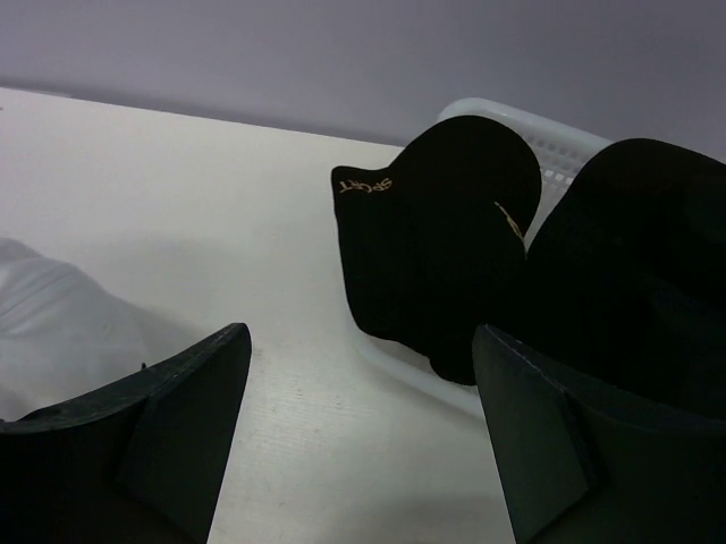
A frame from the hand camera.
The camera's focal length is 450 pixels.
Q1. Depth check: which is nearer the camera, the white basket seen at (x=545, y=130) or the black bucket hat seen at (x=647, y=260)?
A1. the black bucket hat

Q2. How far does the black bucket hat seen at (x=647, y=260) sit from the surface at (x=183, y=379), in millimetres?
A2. 331 mm

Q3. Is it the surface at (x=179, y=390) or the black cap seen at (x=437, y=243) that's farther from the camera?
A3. the black cap seen at (x=437, y=243)

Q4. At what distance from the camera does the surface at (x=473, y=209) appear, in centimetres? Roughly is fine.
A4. 33 cm

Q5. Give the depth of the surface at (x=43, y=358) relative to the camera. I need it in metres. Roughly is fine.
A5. 0.22 m

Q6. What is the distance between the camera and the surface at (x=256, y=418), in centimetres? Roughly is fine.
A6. 40 cm

